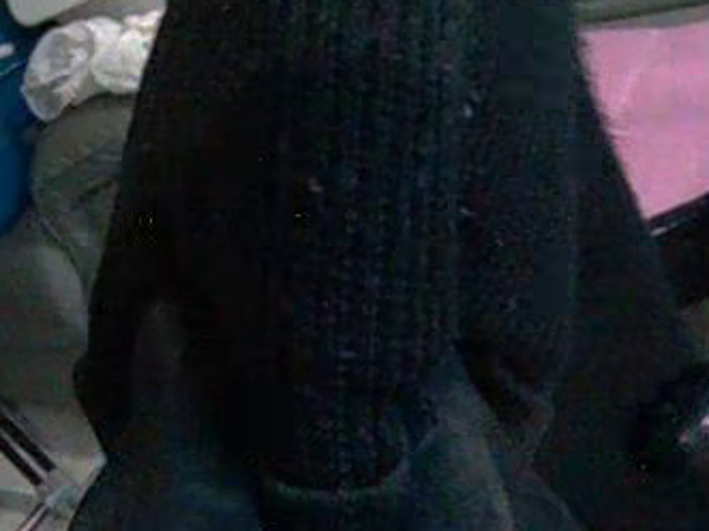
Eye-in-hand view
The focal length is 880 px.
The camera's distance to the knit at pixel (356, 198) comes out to 5.8 cm.
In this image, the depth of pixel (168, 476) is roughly 6.1 cm.
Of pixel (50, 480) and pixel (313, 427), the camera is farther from pixel (50, 480).
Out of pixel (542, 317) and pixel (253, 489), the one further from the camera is pixel (542, 317).
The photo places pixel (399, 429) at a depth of 6.2 cm.
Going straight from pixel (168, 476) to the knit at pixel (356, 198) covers 2.4 cm.
